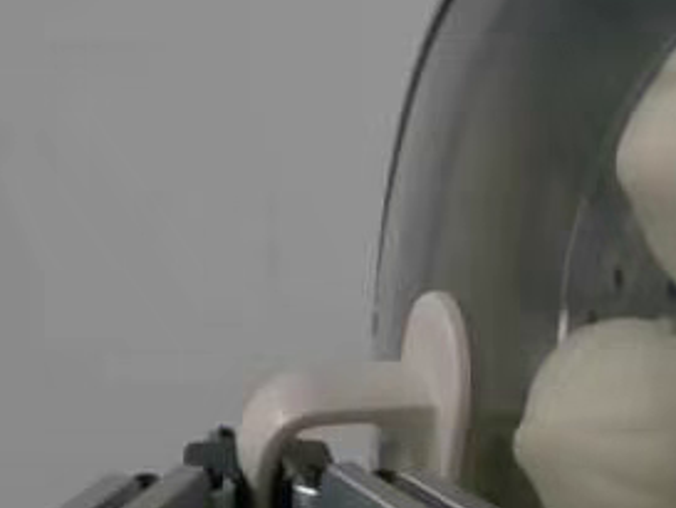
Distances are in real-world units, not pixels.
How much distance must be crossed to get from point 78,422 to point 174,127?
192 mm

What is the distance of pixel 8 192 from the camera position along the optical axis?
0.474 meters

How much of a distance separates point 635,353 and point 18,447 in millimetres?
367

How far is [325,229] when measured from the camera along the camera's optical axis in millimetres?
524

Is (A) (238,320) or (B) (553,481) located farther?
(A) (238,320)

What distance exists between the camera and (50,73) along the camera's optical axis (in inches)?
18.85

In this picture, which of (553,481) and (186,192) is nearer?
(553,481)

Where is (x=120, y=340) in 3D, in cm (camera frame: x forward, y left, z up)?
(49.3, 13.6, -5.4)

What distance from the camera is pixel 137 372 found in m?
0.496

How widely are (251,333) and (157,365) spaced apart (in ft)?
0.205

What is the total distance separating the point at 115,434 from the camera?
49.3 centimetres

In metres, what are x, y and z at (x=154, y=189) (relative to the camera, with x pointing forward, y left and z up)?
(0.496, 0.114, 0.040)

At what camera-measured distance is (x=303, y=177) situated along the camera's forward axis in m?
0.520

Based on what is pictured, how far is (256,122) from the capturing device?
0.512m

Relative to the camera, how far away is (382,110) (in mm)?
529

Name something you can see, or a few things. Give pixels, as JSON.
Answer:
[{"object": "glass lid", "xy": [501, 92]}]

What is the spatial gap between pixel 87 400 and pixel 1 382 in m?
0.054
